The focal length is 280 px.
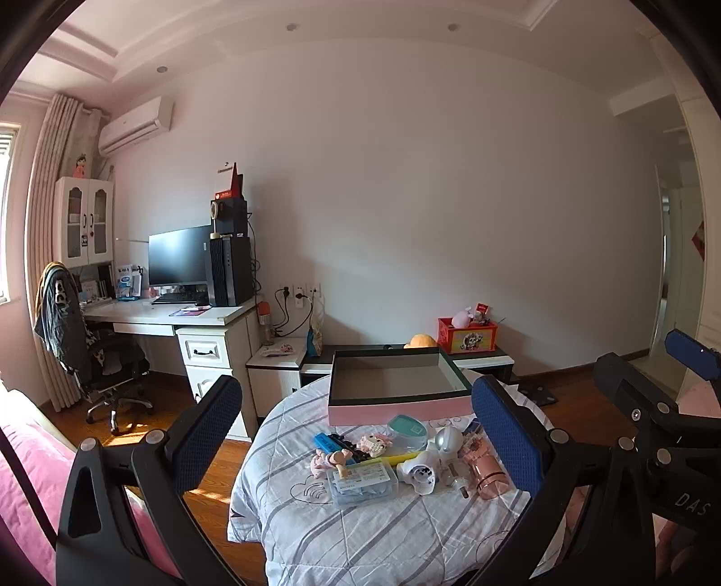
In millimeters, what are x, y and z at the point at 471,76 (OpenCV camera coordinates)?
(820, -1548, 1361)

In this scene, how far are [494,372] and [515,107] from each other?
1.811 meters

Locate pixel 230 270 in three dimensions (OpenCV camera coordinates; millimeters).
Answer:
(-622, -132, 1298)

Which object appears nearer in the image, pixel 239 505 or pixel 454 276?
pixel 239 505

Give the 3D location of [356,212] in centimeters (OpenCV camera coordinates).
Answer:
(1.0, -49.2, 155.9)

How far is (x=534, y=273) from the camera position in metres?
1.590

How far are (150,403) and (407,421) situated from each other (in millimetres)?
1798

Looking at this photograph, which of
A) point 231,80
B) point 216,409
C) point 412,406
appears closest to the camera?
point 216,409

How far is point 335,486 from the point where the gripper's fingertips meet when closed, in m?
0.265

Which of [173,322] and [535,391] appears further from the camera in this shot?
[535,391]

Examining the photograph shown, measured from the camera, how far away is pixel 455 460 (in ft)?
1.106

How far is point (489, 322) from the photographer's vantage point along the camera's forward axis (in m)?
1.517

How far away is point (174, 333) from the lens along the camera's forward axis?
1.160 meters

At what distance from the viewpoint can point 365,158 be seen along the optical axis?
1505 millimetres

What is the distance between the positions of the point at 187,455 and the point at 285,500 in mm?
319

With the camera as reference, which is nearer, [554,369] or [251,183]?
[251,183]

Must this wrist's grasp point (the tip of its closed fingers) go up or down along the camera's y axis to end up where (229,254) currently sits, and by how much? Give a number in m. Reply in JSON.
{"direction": "up", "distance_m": 0.250}

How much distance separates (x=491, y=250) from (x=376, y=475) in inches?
63.19

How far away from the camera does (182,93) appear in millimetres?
1399

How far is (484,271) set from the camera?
1.598 m

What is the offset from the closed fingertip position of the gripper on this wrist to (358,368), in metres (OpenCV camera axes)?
(0.011, 0.143, 0.550)

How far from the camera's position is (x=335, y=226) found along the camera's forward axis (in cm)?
157.4

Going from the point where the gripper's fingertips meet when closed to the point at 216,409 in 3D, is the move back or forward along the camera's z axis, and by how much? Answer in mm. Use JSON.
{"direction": "back", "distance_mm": 48}

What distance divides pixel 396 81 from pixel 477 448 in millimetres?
1953

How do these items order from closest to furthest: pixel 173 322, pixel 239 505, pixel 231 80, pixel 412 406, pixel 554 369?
pixel 239 505 → pixel 412 406 → pixel 173 322 → pixel 231 80 → pixel 554 369

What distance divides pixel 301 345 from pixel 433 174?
128.1 cm

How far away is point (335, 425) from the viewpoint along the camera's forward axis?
0.466 m
